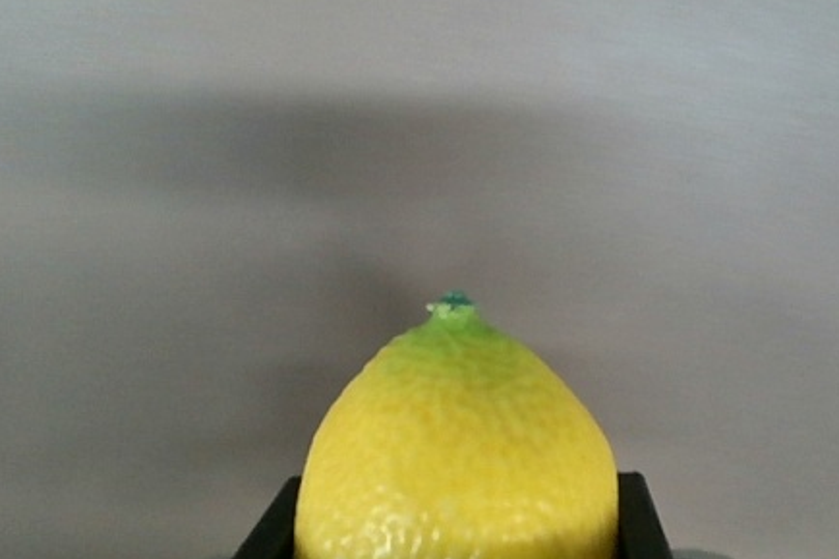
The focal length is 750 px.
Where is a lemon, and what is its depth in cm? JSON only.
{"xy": [457, 511], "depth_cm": 11.7}
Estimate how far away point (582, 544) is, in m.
0.122
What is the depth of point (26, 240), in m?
0.240
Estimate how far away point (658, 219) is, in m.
0.229
